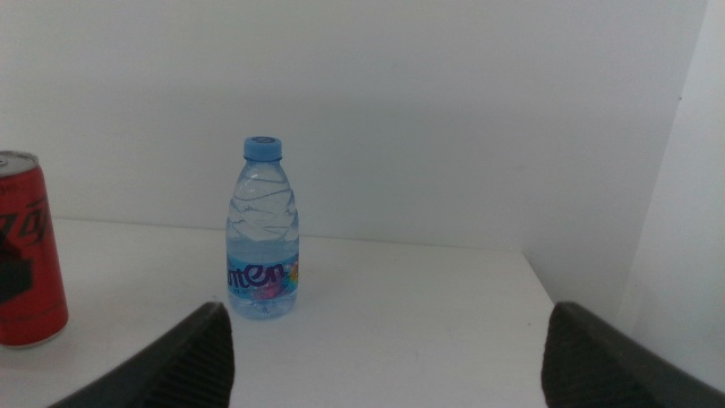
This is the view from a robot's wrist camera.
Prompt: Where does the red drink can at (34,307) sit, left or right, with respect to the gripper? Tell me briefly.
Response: I'd say left.

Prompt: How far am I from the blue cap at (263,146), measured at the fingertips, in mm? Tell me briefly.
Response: 336 millimeters away.

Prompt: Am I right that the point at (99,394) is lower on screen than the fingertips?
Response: Yes.

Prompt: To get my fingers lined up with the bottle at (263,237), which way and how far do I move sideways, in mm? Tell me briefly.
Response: Roughly 94 millimeters left.

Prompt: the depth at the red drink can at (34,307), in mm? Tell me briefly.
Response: Depth: 405 millimeters.

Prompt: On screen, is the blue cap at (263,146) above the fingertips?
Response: Yes.

